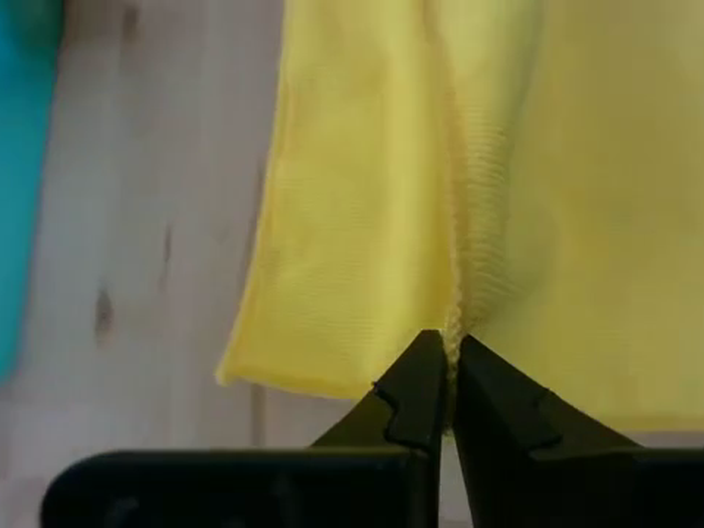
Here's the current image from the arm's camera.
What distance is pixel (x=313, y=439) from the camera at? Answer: Depth: 0.187 m.
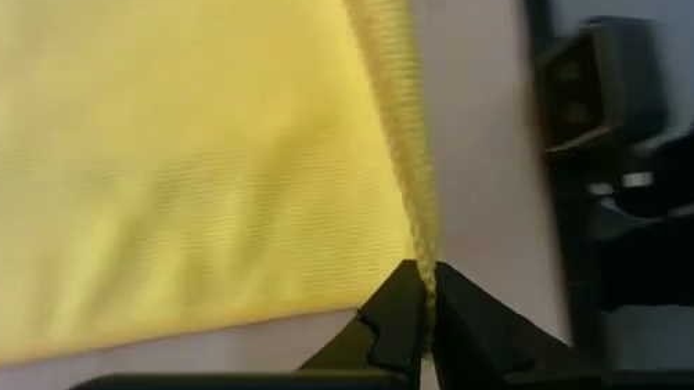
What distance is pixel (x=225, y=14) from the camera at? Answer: Depth: 0.197 m.
